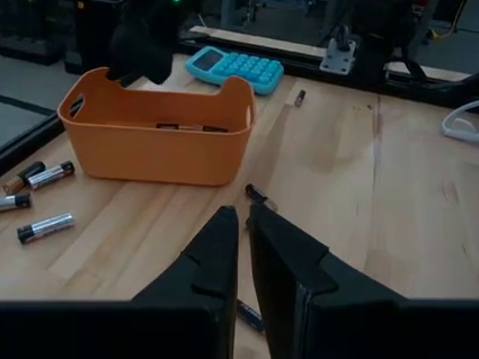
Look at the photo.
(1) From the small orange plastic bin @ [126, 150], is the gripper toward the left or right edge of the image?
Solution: Right
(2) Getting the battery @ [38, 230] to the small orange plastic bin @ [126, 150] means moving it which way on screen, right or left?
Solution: Right
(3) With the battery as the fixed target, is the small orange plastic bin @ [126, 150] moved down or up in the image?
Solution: Down
